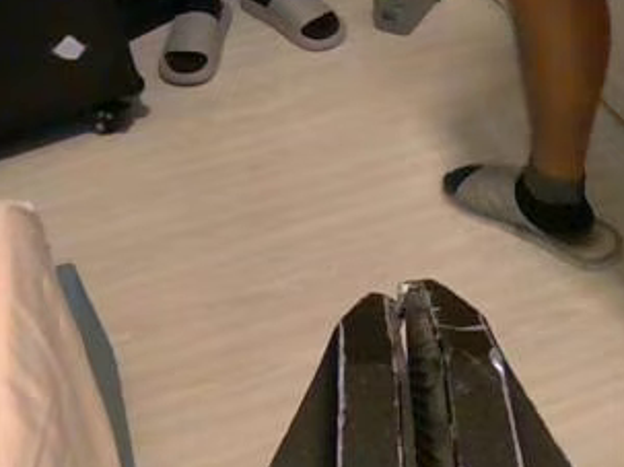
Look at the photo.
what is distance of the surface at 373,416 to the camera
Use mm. That's 81 millimetres.
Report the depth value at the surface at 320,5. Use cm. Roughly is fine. I'd say 165 centimetres.
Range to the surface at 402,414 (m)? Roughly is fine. It's 0.08 metres away.
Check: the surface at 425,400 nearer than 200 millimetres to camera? Yes.
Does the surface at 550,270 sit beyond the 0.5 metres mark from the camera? Yes.
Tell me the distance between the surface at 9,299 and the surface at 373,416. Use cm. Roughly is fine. Around 70 centimetres, point to point.
